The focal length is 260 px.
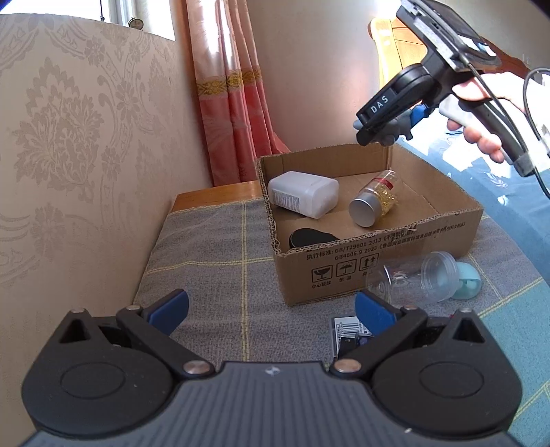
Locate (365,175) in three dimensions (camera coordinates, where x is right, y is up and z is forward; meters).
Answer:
(0.172, 0.101, 0.440)

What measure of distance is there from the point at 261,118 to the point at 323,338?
3.132ft

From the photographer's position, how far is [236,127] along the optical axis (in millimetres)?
821

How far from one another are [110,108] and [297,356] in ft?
1.221

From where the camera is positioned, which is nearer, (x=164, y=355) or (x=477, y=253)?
(x=164, y=355)

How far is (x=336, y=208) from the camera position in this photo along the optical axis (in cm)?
36.4

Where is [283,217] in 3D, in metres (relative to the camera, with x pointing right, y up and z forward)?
(0.017, 0.019, 0.357)

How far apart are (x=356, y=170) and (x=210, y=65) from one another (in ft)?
1.919

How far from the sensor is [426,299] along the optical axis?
0.718 feet

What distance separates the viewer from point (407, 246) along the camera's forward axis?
0.229 metres

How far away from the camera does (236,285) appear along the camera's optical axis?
289 millimetres

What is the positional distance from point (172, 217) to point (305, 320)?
296mm

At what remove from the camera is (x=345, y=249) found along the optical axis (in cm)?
21.7

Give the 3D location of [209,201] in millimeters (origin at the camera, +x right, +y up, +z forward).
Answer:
(-113, 54, 456)

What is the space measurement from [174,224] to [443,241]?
1.275ft

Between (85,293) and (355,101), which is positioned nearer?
(85,293)

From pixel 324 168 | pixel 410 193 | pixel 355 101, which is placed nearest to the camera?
pixel 410 193

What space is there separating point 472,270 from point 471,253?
0.063 m

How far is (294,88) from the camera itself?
4.073 ft

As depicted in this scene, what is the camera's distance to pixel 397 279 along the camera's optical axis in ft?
0.653

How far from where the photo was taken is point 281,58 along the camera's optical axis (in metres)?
1.137

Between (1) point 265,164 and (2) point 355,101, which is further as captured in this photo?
(2) point 355,101

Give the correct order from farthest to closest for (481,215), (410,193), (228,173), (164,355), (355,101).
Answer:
1. (355,101)
2. (228,173)
3. (410,193)
4. (481,215)
5. (164,355)
